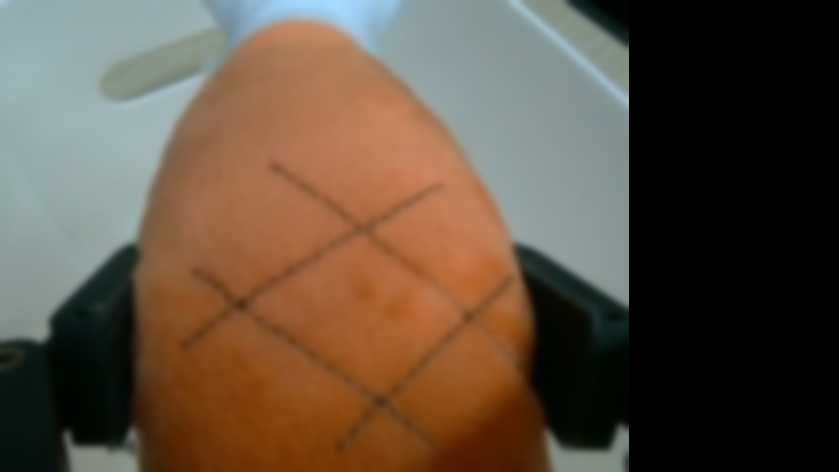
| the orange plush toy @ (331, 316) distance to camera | 6.1 cm |
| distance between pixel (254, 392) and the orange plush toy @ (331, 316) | 1.5 cm |
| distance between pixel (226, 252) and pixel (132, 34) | 14.2 cm |
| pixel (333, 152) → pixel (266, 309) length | 2.6 cm |
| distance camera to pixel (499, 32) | 17.0 cm |
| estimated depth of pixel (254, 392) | 5.9 cm |
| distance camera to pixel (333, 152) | 6.8 cm |
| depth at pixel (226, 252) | 6.4 cm |
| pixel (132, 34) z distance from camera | 16.3 cm |
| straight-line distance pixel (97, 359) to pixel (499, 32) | 17.9 cm |
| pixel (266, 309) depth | 6.1 cm |
